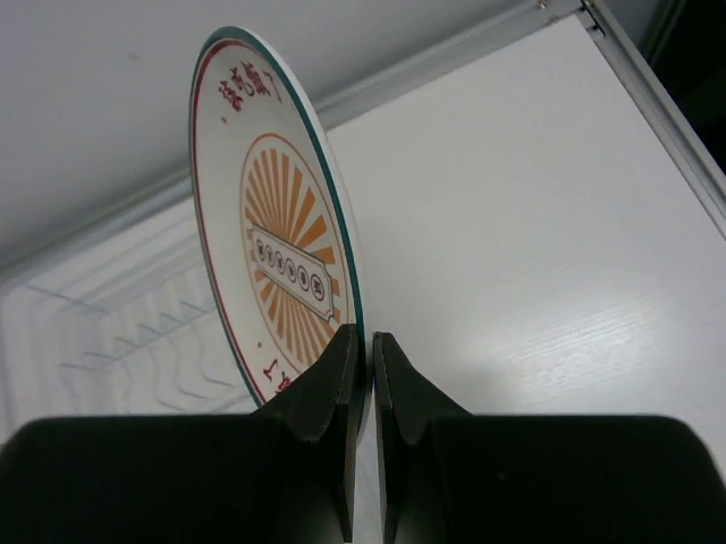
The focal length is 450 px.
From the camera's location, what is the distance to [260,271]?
0.240 metres

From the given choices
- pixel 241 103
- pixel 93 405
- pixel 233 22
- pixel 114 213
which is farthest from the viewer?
pixel 114 213

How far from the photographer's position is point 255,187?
0.215 meters

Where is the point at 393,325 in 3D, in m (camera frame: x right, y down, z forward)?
(0.022, 0.048, 0.448)

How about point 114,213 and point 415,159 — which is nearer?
point 415,159

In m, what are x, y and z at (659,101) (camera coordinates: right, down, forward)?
(0.293, -0.179, 0.448)

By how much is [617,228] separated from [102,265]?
58.4 cm

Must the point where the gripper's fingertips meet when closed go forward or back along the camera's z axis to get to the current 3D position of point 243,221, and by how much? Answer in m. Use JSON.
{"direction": "forward", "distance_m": 0.088}

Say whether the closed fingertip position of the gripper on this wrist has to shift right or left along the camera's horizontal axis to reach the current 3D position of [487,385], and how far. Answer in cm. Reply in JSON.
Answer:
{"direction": "right", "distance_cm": 11.0}

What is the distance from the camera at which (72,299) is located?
0.550 metres

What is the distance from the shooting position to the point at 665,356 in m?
0.385

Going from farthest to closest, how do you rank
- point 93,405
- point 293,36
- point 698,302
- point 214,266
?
1. point 93,405
2. point 293,36
3. point 698,302
4. point 214,266

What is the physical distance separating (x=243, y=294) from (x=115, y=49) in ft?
1.060

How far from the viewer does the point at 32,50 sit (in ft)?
1.289

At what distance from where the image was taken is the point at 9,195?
1.744 ft

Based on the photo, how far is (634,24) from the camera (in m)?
0.659

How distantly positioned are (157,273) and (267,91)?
421 mm

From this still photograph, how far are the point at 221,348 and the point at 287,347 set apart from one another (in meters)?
0.277

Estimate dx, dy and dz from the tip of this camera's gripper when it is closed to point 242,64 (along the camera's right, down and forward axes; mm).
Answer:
(-48, -106, 26)

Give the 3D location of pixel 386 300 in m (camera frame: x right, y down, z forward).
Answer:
(0.015, 0.024, 0.455)

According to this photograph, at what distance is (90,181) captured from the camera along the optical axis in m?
0.556

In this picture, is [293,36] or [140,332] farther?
[140,332]

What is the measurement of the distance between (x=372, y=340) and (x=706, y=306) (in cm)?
38.7

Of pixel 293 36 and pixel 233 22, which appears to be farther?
pixel 293 36

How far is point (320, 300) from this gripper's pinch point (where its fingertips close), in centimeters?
5.2

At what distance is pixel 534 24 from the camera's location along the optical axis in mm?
493

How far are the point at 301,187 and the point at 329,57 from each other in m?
0.401
